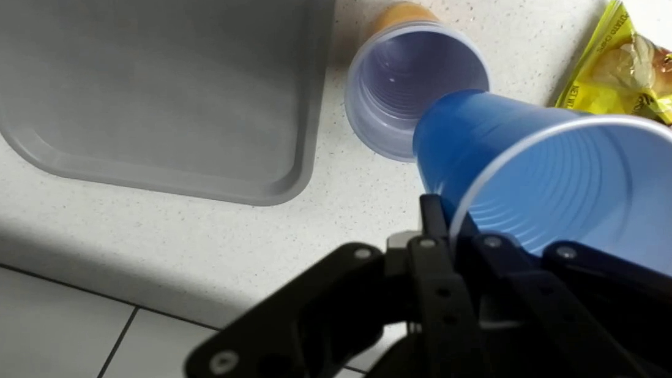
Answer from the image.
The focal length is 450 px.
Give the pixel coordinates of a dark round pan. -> I can't spot any dark round pan.
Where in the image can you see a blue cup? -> column 482, row 126
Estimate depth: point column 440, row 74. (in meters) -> about 0.356 meters
